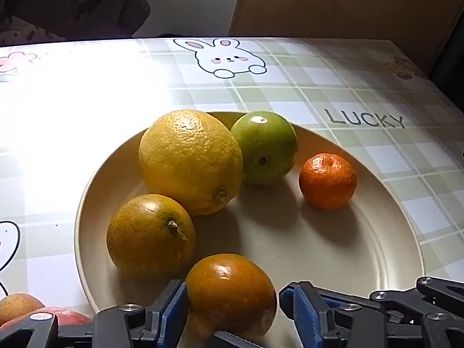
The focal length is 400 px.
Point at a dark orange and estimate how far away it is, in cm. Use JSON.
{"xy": [229, 293], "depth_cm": 14.2}
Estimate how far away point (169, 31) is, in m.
1.273
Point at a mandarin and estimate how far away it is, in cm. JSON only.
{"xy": [328, 181], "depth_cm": 24.4}
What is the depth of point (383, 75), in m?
0.440
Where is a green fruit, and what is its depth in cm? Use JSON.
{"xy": [264, 146], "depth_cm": 23.8}
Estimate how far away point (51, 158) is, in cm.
24.5
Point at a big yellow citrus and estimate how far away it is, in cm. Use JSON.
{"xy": [191, 161], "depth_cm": 19.7}
